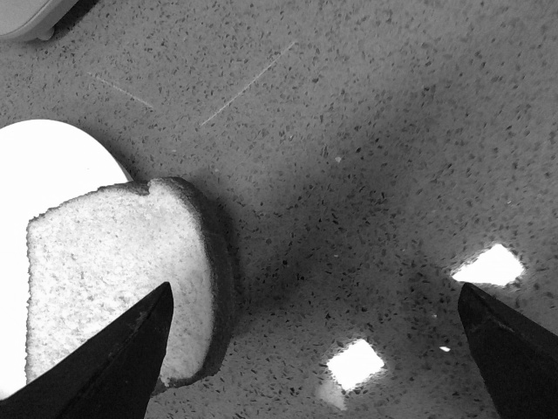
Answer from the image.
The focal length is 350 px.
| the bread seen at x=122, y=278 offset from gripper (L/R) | Left 8.0cm. |
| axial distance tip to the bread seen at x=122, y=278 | 4.6cm. |
